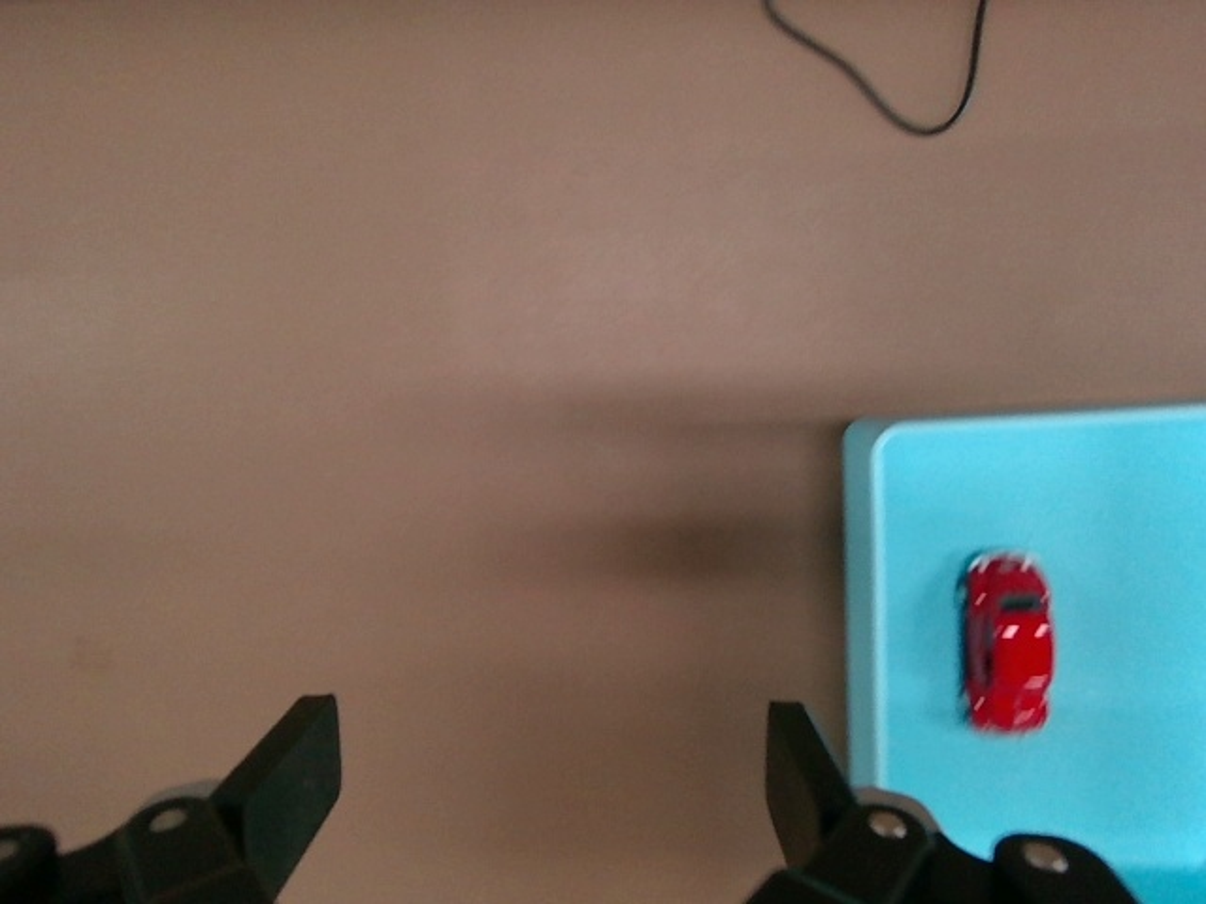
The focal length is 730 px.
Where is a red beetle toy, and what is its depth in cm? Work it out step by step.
Position in the image: (1009, 639)
Opposite edges: (1009, 554), (1009, 733)
Size in the image = 733 - 554 = 179 px
Real size ~ 10.6 cm
Distance = focal length * real size / size in the image = 730 * 10.6 / 179 = 43.2 cm
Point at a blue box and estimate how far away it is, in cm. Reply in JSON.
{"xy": [1129, 511], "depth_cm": 43.1}
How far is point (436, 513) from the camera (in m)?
0.468
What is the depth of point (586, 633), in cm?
47.1
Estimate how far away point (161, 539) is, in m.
0.487
